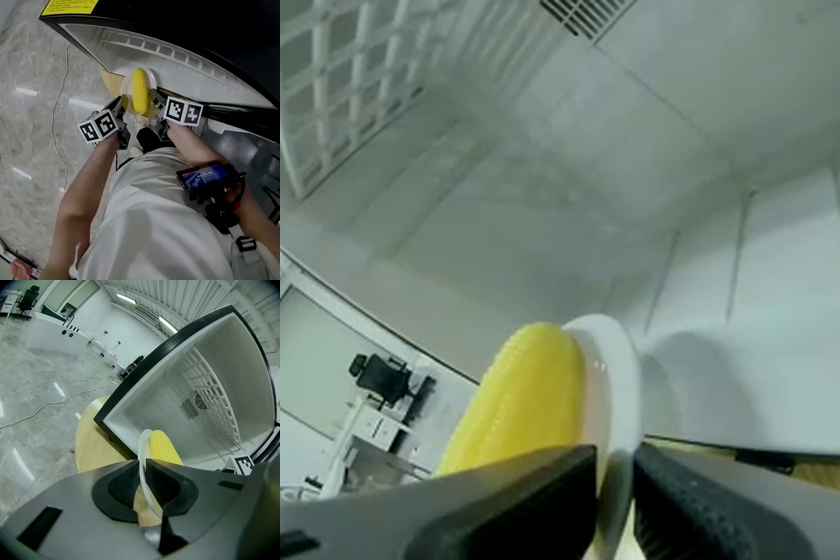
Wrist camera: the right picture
point x=428, y=133 observed depth	27.4 cm
closer to viewer point x=329, y=308 vs point x=702, y=160	point x=702, y=160
relative depth point x=344, y=367 wrt point x=802, y=434	413.3 cm
point x=440, y=276 distance to camera	25.4 cm
measured depth of point x=668, y=487	7.5 cm
